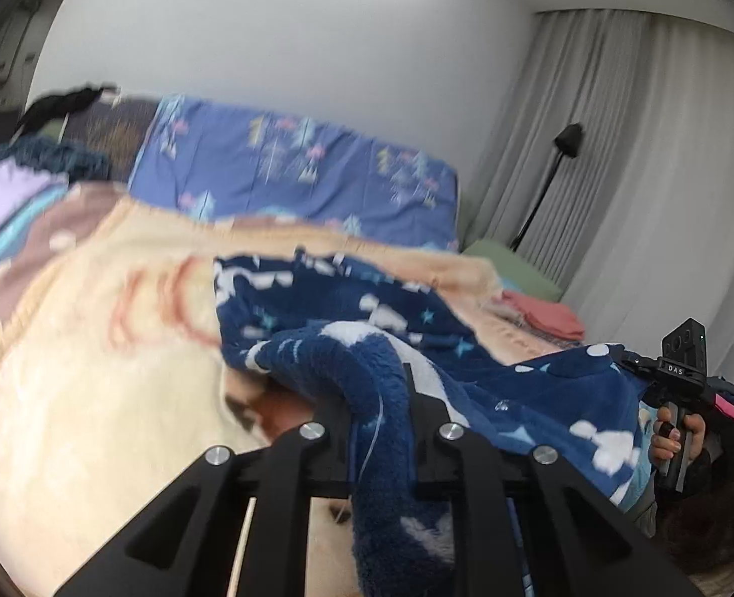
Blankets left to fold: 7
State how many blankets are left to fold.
7 blankets
From where this photo was taken, how far away is the point at (297,165)? Answer in meters.
1.16
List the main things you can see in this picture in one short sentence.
A bed with a cream blanket, a navy patterned fleece held by black grippers, a light blue patterned fabric, folded cloths, curtains and a black lamp.
For this image, determine the depth of pixel (309,154). Answer in meters.
1.17
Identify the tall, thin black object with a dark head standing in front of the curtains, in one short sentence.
It looks like a black floor lamp.
how far away is pixel (441,148) from the camera in this shot
Answer in meters.
1.58
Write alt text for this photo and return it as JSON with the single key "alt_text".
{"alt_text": "Black gripper jaws holding a navy fleece with white and light blue shapes over a bed, while a second gripper is held by a hand on the right."}
Is the camera more than 2 m away from pixel (421,228)? Reply YES or NO.
NO.
